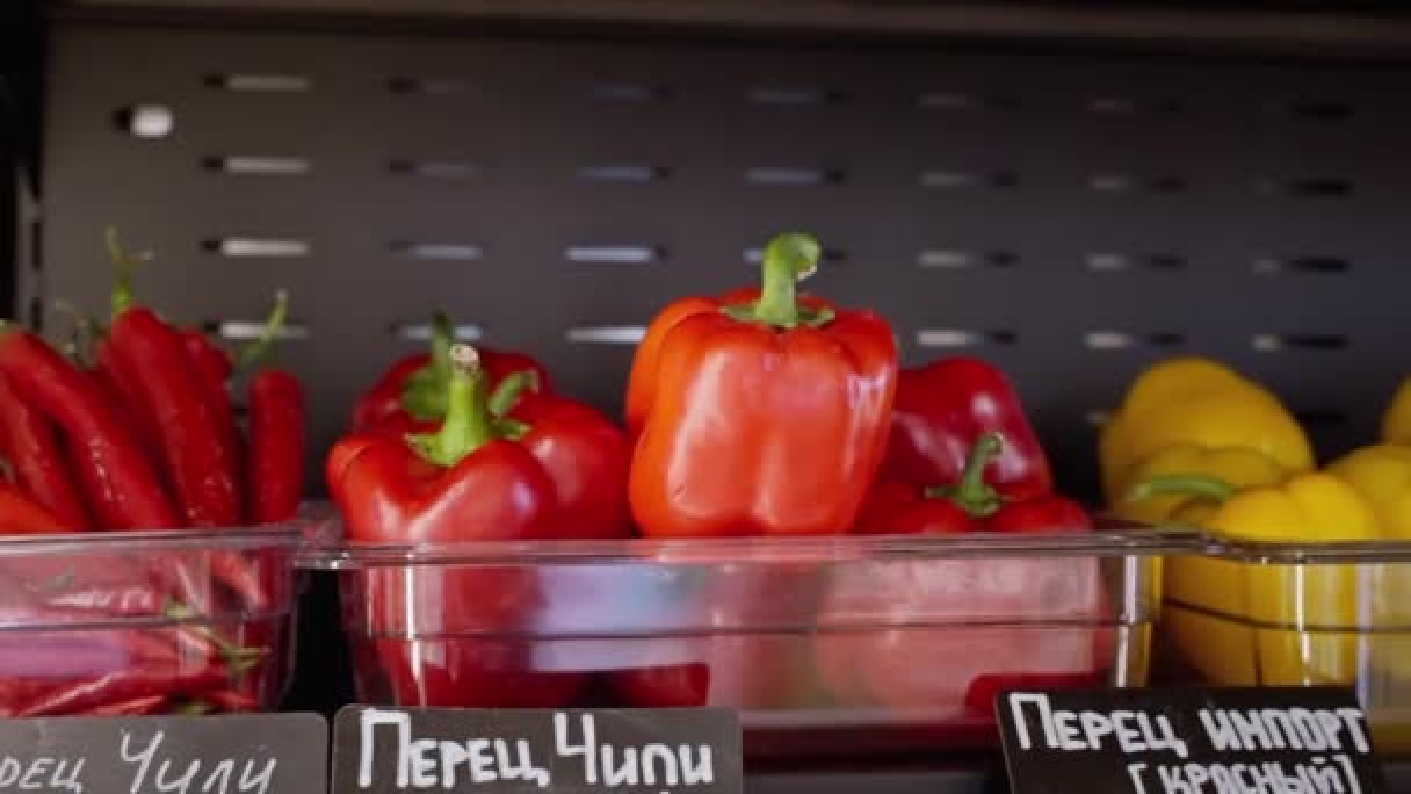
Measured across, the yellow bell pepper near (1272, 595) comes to 8 cm.
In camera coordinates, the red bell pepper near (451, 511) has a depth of 77 cm.
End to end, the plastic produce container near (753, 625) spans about 25 cm.
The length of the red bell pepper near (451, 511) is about 11 cm.
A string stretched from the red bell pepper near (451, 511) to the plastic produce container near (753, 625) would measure 10 cm.
